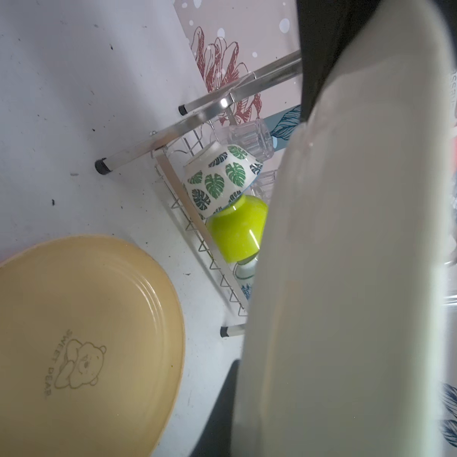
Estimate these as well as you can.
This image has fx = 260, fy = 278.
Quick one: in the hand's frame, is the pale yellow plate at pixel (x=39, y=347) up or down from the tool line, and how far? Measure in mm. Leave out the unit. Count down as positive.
76
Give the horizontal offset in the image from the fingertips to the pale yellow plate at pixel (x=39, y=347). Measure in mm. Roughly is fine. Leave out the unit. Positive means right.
-168
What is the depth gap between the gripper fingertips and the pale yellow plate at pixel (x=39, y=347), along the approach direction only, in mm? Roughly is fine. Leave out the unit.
73
